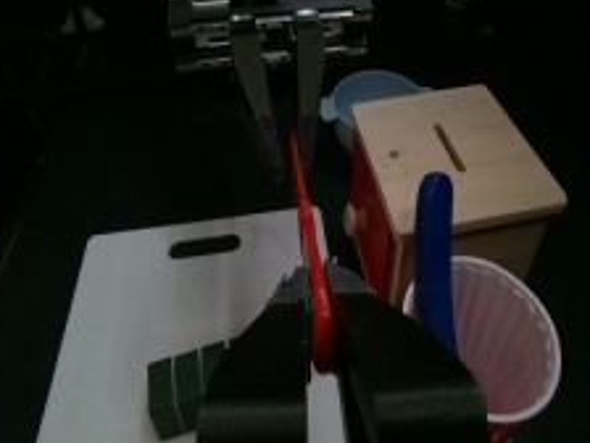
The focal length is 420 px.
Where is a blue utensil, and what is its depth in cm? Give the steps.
Location: (433, 214)
Opposite edges: (416, 262), (450, 260)
Span in pixels = √((450 − 416)² + (262 − 260)²) = 34 px
Real span ≈ 2.5 cm
Depth = focal length × real span ÷ span in pixels = 420 × 2.5 ÷ 34 = 30.9 cm
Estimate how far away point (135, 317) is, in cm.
42.4
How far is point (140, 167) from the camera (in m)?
0.573
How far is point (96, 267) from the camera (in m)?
0.464
